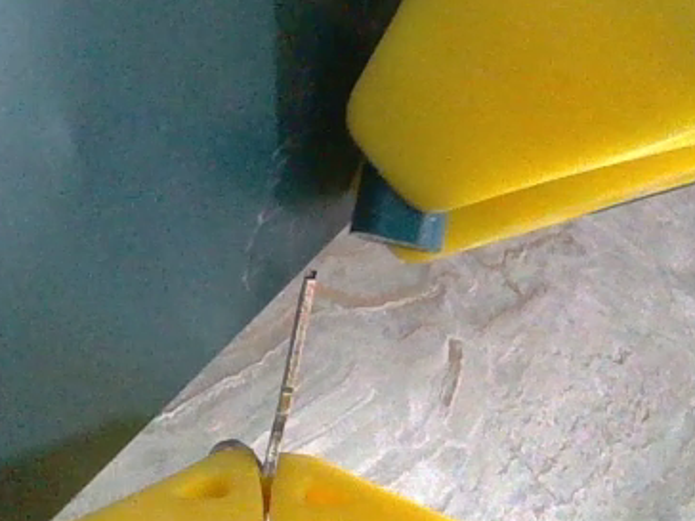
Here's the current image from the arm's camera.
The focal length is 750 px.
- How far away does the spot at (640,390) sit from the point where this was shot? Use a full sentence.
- The camera is separated from the spot at (640,390) by 11.4 inches.
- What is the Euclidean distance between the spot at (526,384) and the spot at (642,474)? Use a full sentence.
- The spot at (526,384) and the spot at (642,474) sit about 2.1 inches from each other.
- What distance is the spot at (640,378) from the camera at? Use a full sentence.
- The spot at (640,378) appears at a camera distance of 11.5 inches.
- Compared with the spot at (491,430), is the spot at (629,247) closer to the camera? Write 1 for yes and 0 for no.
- 0
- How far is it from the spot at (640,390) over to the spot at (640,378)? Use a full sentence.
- Taking depth into account, the spot at (640,390) and the spot at (640,378) are 0.2 inches apart.
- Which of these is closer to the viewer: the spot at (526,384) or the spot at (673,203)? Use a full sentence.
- Depth-wise, of the spot at (526,384) and the spot at (673,203), the nearer is the spot at (526,384).
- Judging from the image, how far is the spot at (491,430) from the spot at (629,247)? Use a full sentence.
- The distance from the spot at (491,430) to the spot at (629,247) is 5.6 inches.
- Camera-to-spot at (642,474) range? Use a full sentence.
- In this image, the depth of the spot at (642,474) is roughly 10.4 inches.
